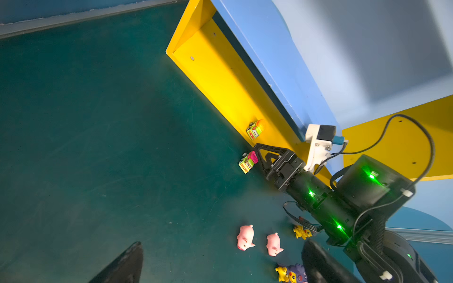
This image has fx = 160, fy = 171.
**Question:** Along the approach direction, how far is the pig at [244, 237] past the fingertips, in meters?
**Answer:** 0.153

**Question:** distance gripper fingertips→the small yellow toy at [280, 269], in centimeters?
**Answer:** 38.0

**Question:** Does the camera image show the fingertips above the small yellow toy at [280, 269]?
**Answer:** yes

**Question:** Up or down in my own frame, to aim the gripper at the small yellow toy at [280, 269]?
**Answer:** down

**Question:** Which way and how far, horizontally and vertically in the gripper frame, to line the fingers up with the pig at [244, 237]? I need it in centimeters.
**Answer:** right: 4.2, then down: 19.7

